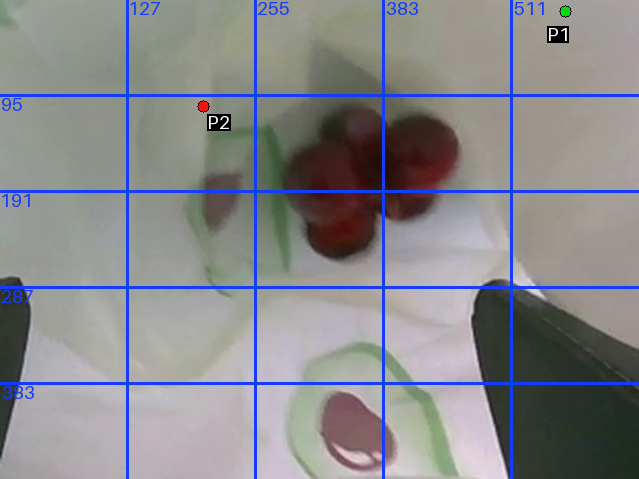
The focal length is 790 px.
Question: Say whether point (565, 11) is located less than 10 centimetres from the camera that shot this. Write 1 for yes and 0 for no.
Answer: 0

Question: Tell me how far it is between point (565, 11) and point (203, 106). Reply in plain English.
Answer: ~10.5 centimetres

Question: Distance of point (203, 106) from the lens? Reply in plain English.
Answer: The depth is 21.0 centimetres.

